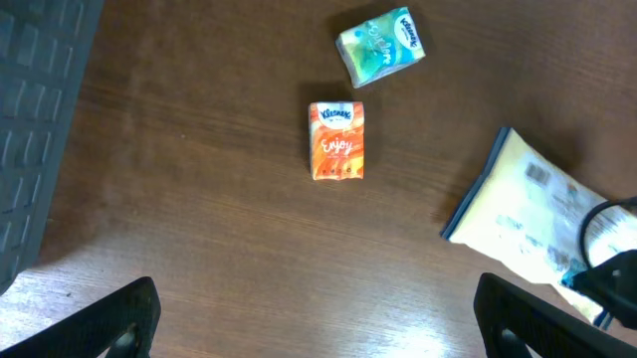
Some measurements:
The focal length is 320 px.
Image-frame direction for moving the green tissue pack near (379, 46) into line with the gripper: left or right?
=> left
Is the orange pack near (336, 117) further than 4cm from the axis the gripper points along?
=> no
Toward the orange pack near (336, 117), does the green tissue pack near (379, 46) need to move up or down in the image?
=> down
